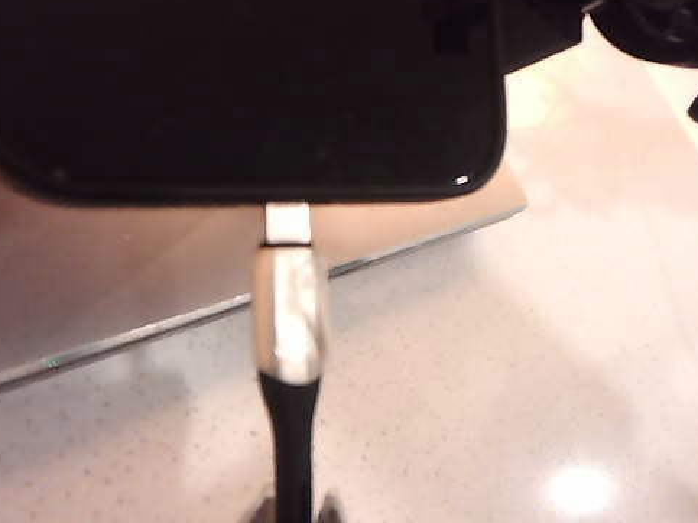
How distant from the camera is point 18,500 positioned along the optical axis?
0.466ft

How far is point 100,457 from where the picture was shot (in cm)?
15.5

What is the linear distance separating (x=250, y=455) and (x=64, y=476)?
0.047 metres

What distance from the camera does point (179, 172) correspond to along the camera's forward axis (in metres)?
0.081

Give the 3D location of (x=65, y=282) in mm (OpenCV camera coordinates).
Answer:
(-63, 5, 147)

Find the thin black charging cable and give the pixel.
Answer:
(289, 451)

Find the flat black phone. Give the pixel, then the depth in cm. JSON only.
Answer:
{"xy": [231, 48], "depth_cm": 8.4}

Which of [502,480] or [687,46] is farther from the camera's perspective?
[502,480]

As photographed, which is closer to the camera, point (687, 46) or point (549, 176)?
point (687, 46)

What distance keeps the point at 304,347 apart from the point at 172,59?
40mm

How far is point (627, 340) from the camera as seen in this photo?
0.323 meters

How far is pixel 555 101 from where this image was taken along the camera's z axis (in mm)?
398

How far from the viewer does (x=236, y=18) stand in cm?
8.5

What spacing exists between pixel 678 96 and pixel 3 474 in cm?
57.5

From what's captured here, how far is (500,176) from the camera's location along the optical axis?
0.908 ft

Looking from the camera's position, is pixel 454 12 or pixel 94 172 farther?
pixel 454 12

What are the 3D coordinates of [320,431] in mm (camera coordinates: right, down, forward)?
(-9, 50, 194)

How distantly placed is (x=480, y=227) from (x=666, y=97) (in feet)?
1.171

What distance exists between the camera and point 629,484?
0.895ft
